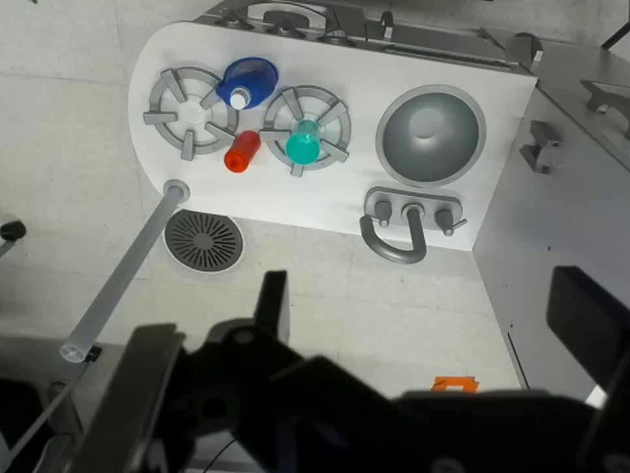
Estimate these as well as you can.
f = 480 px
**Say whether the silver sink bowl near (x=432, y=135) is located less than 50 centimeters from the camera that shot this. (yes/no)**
no

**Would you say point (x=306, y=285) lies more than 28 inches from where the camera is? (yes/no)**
yes

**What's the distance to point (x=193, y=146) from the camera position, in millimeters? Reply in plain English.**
Relative to the camera, point (x=193, y=146) sits at a depth of 740 millimeters.

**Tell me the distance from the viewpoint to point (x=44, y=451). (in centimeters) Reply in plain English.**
Seen from the camera, point (x=44, y=451) lies at a depth of 177.3 centimeters.

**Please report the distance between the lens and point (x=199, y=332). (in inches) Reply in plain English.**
Point (x=199, y=332) lies at roughly 60.6 inches from the camera.

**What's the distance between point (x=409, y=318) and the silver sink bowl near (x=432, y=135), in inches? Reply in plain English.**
Point (x=409, y=318) and the silver sink bowl near (x=432, y=135) sit about 31.9 inches from each other.

